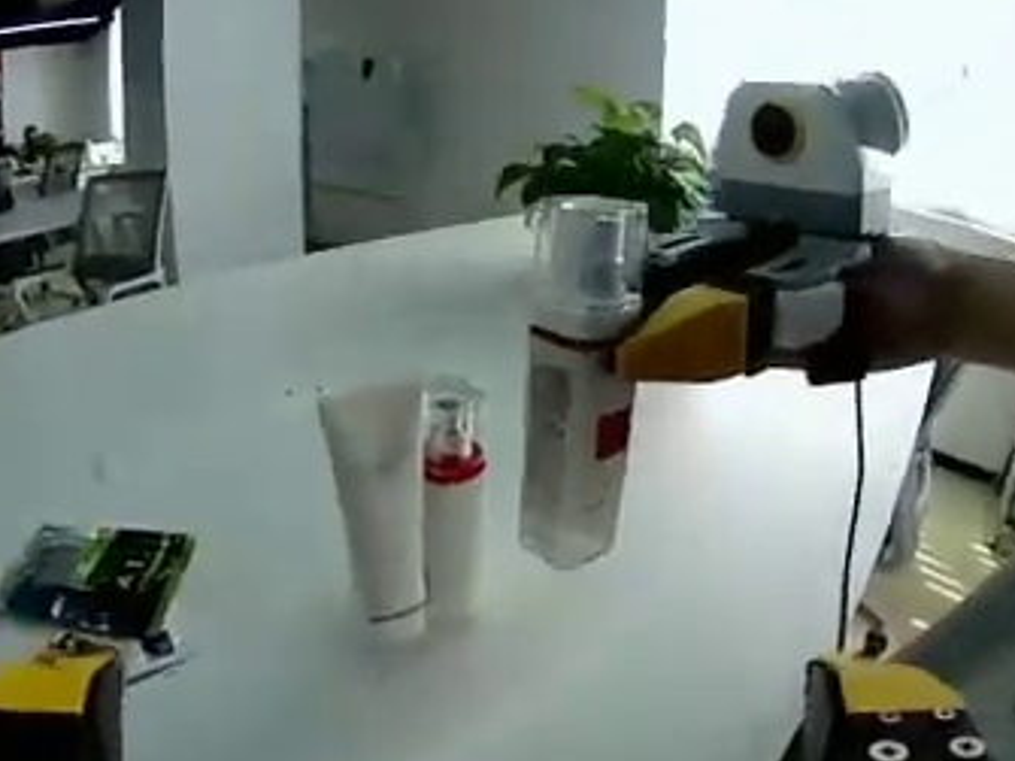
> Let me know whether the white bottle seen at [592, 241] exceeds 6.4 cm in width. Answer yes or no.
No
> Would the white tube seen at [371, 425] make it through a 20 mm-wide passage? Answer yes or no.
No
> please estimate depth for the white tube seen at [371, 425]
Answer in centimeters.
Around 32.5 cm
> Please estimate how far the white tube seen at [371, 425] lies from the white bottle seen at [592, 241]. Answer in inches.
Around 7.1 in
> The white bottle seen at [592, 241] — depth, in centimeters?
Around 17.8 cm
